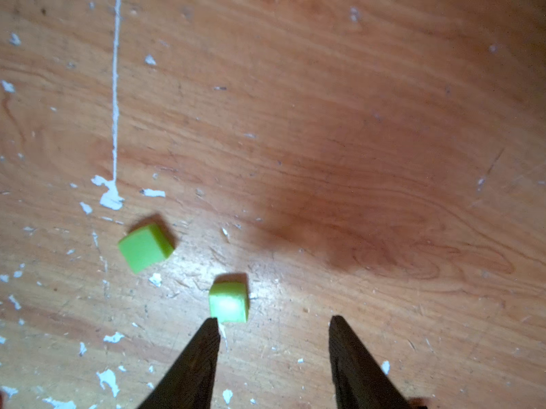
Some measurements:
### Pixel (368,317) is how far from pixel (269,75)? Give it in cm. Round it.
12 cm

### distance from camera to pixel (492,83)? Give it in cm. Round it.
9 cm

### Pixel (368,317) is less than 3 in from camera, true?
no

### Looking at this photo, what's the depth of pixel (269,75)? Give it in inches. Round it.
4 in

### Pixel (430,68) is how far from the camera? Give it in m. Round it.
0.09 m

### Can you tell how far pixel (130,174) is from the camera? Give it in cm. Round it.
11 cm

